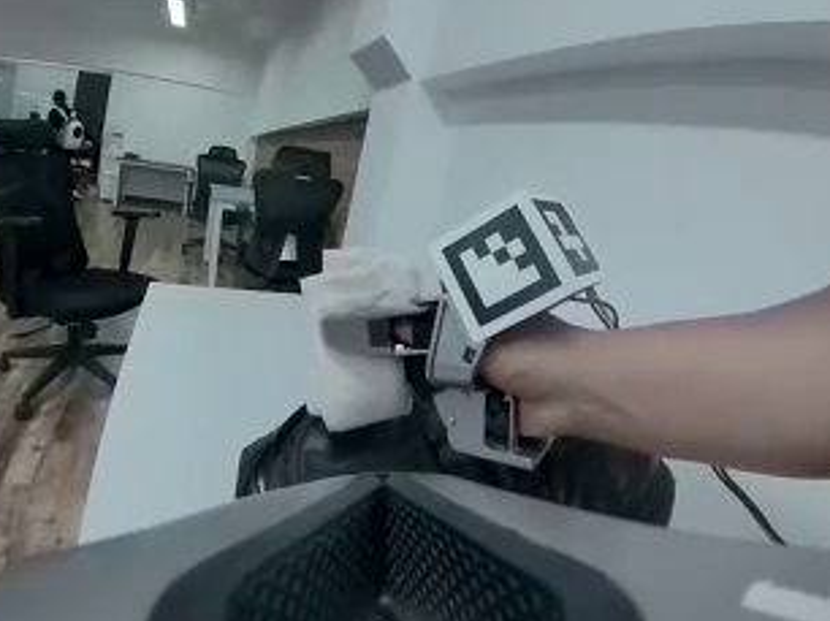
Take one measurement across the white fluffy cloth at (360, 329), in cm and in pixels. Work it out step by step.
Actual span: about 14.1 cm
Edges: (360, 250), (360, 424)
Span in pixels = 424 - 250 = 174 px
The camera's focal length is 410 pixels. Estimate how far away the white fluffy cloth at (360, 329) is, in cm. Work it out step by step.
Distance from the camera = focal length * actual span / span in pixels = 410 * 14.1 / 174 = 33.2 cm
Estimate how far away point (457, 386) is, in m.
0.237
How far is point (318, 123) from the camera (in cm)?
301.0
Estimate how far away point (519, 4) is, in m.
1.065
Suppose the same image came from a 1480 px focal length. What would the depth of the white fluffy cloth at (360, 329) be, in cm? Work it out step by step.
Distance from the camera = focal length * actual span / span in pixels = 1480 * 14.1 / 174 = 119.9 cm
